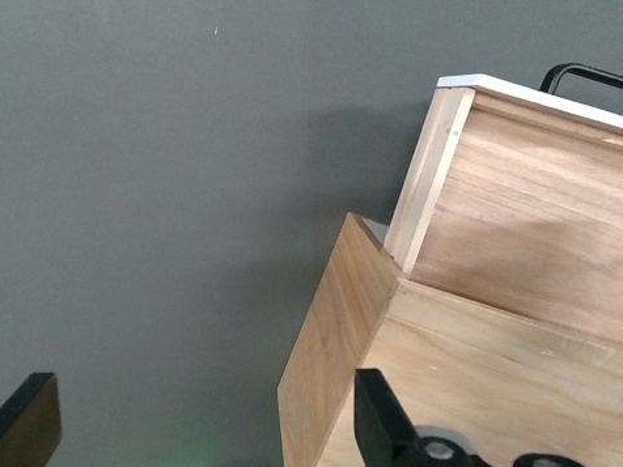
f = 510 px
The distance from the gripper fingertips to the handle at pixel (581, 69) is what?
432 millimetres
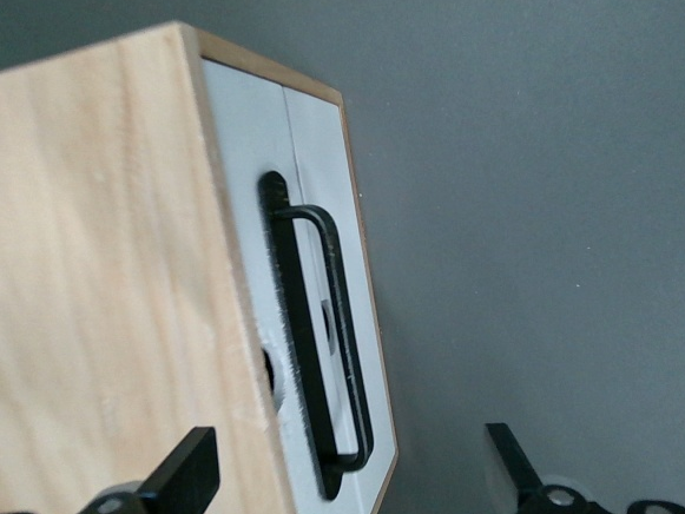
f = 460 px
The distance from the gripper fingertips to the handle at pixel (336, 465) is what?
134 millimetres
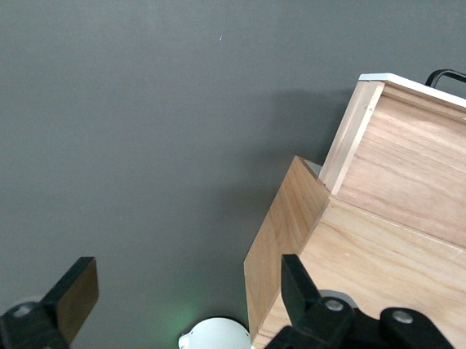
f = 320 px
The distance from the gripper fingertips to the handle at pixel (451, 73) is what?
448 millimetres
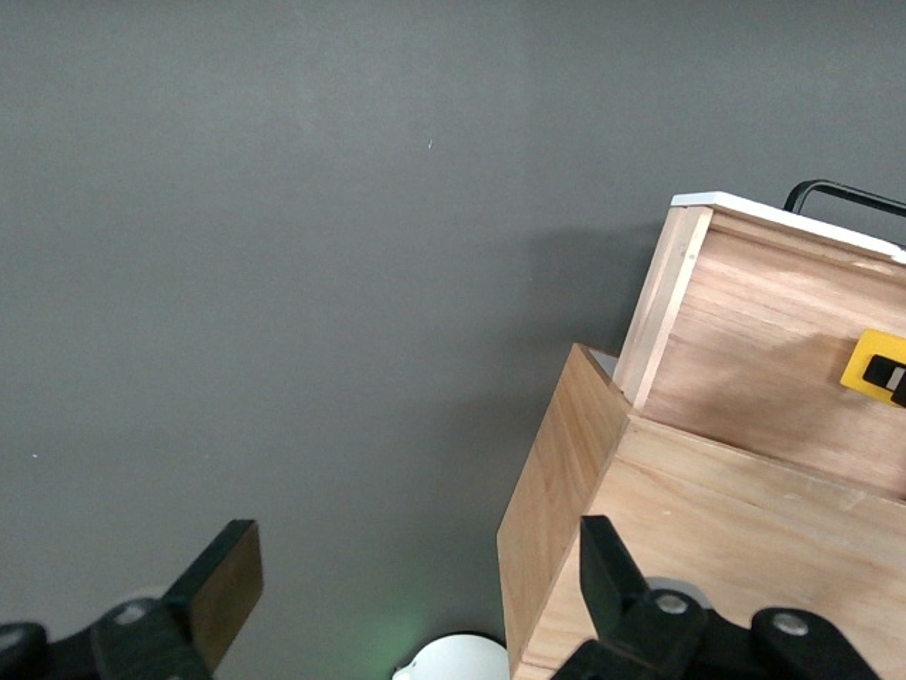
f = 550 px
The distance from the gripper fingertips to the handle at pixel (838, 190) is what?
438 millimetres
